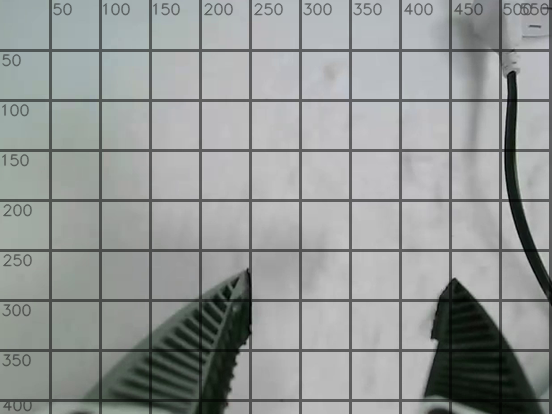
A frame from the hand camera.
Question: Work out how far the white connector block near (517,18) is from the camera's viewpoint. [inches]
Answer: 8.0

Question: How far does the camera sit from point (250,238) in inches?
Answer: 7.7

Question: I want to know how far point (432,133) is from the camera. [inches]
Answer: 8.2

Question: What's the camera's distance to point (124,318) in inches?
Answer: 7.3

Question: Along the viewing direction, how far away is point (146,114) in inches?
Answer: 8.8

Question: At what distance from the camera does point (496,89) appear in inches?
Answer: 8.5

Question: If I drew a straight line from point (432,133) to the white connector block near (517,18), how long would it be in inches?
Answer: 2.8

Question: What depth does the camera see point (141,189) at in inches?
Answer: 8.2

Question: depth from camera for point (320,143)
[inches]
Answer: 8.3

